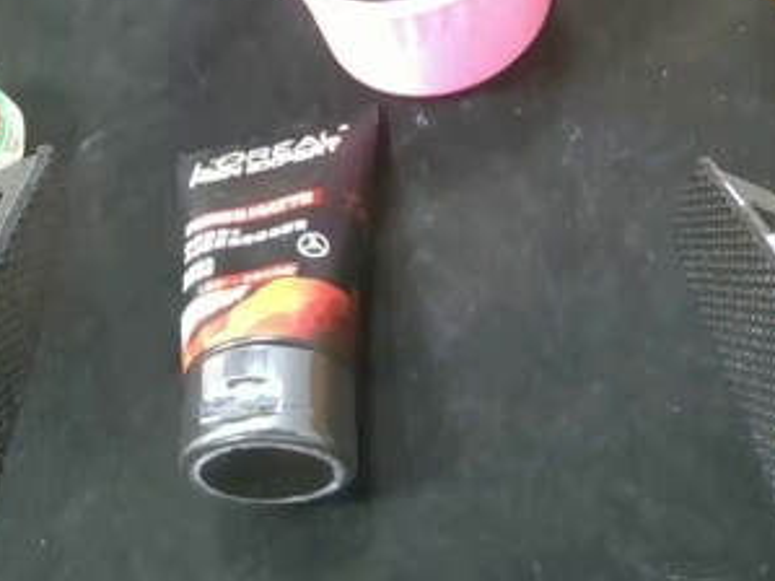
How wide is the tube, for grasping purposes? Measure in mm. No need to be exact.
51 mm
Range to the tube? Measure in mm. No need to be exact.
270 mm
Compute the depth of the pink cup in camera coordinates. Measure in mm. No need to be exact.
248 mm
